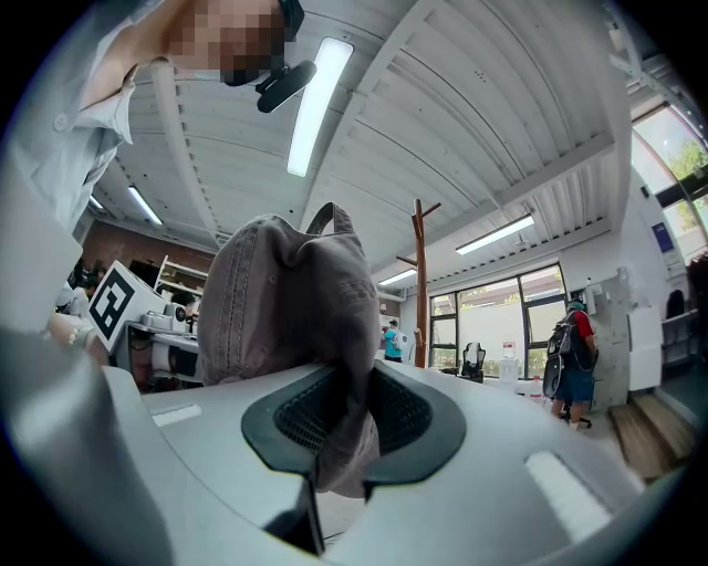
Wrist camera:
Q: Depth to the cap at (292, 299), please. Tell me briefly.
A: About 0.11 meters.
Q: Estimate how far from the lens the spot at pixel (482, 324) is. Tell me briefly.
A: Estimated at 3.28 meters.
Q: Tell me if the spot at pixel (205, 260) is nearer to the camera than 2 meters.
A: No
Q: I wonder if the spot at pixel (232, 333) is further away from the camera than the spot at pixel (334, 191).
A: No
